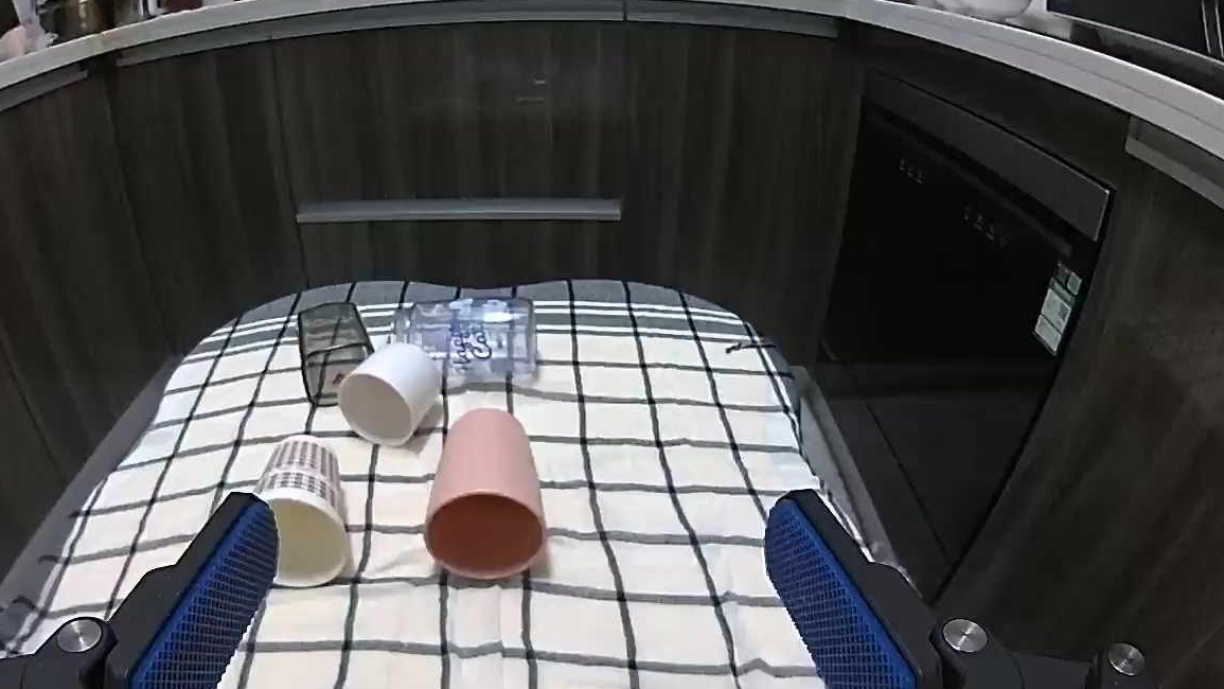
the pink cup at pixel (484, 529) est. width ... 6.4 centimeters
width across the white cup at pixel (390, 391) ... 6.5 centimeters
